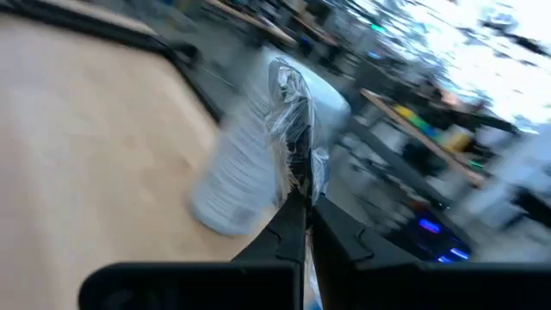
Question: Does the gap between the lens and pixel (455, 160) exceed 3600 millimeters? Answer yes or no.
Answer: no

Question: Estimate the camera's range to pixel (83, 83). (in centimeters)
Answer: 42.9

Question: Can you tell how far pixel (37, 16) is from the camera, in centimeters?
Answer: 48.1

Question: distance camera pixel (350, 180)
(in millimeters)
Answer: 2959

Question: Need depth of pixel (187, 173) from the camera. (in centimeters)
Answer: 41.4

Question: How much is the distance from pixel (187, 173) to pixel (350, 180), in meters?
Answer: 2.714

